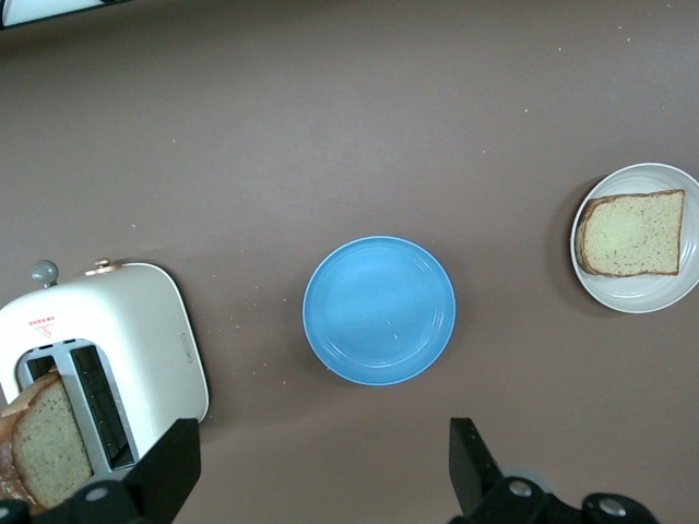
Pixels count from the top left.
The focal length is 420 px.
What's the blue plate's width (centimetres)? 19.9cm.
What depth would a depth sensor at the camera report for the toaster (centimetres)? 40.0cm.
How far do you reckon the blue plate located at (379,305) is from the toaster located at (113,328) (centimetres)? 31.0cm.
Need depth of the blue plate from the camera. Measure in centimetres. 56.3cm.
